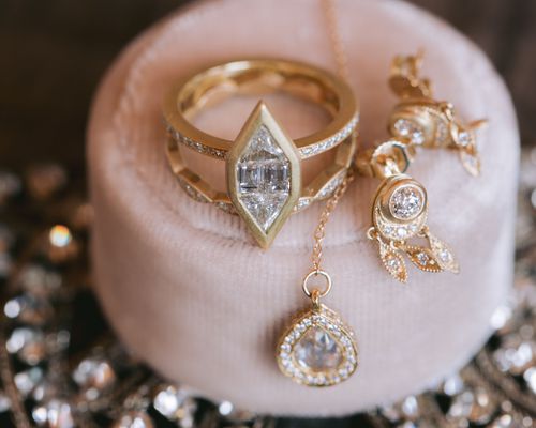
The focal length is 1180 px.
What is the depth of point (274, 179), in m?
0.124
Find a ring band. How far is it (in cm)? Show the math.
Position in the image: (262, 141)
Endpoints: (169, 133), (354, 148)
Size in pixels = √((354 − 169)² + (148 − 133)²) = 186 px
Actual size ≈ 2.0 cm
Distance from the camera = focal length × actual size ÷ size in pixels = 1180 × 2.0 ÷ 186 = 12.7 cm
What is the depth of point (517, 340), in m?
0.157
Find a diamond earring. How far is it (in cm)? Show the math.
Position in the image: (402, 213)
Endpoints: (380, 144), (421, 270)
Size in pixels = √((421 − 380)² + (270 − 144)²) = 133 px
Actual size ≈ 1.4 cm
Distance from the camera = focal length × actual size ÷ size in pixels = 1180 × 1.4 ÷ 133 = 12.4 cm
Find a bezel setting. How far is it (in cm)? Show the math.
Position in the image: (284, 157)
Endpoints: (262, 102), (266, 247)
Size in pixels = √((266 − 262)² + (247 − 102)²) = 145 px
Actual size ≈ 1.5 cm
Distance from the camera = focal length × actual size ÷ size in pixels = 1180 × 1.5 ÷ 145 = 12.2 cm
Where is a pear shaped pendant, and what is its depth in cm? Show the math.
Position in the image: (317, 348)
Endpoints: (313, 385), (315, 290)
Size in pixels = √((315 − 313)² + (385 − 290)²) = 95 px
Actual size ≈ 1.0 cm
Distance from the camera = focal length × actual size ÷ size in pixels = 1180 × 1.0 ÷ 95 = 12.4 cm
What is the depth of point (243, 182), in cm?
12.4
